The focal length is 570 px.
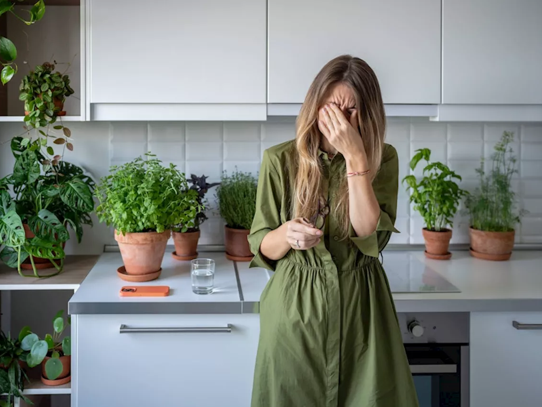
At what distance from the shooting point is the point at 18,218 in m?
1.88

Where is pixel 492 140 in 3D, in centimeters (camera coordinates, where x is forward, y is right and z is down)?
(242, 94, -27)

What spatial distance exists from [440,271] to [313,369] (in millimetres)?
823

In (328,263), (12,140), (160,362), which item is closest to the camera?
(328,263)

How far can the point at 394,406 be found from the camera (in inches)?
57.8

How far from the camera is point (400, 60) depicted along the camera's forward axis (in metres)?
2.01

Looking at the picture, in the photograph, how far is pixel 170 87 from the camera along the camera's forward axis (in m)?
1.99

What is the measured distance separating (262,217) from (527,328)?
35.6 inches

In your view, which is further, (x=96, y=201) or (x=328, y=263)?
(x=96, y=201)

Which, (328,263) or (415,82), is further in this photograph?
(415,82)

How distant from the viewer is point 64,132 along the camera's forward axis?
6.97 ft

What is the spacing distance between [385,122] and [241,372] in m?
0.88

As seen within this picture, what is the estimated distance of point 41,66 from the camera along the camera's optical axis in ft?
6.74

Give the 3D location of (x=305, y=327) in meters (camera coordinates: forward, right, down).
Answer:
(1.45, 0.09, 0.31)

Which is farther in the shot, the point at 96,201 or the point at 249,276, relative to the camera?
the point at 96,201

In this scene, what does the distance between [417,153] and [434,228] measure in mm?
316

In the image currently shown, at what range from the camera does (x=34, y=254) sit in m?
2.01

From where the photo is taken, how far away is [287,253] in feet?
5.04

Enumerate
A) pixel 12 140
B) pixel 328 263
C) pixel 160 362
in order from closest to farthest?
pixel 328 263, pixel 160 362, pixel 12 140

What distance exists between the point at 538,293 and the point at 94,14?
1.72 meters

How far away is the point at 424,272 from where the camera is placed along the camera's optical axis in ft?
6.68

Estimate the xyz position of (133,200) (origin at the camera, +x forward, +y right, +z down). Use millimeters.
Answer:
(1879, -446, -9)

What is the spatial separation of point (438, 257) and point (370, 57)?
0.83 m
